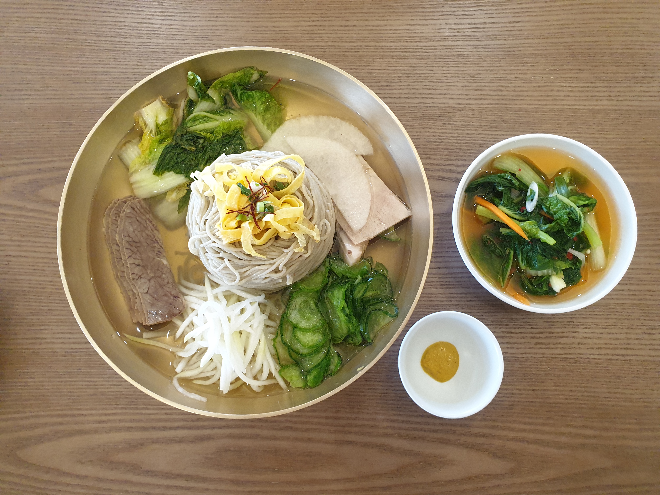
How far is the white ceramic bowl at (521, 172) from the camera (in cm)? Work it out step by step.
Edges: (452, 223), (636, 223)
Real span ≈ 13.4 cm
Span in the image = 636 − 452 = 184 px
Focal length ≈ 500 px
Distance from the camera = focal length × real span ÷ span in the image = 500 × 13.4 ÷ 184 = 36.4 cm
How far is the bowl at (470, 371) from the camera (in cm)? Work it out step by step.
Edges: (450, 310), (450, 418)
Real span ≈ 7.7 cm
Span in the image = 418 − 310 = 108 px
Distance from the camera = focal length × real span ÷ span in the image = 500 × 7.7 ÷ 108 = 35.6 cm
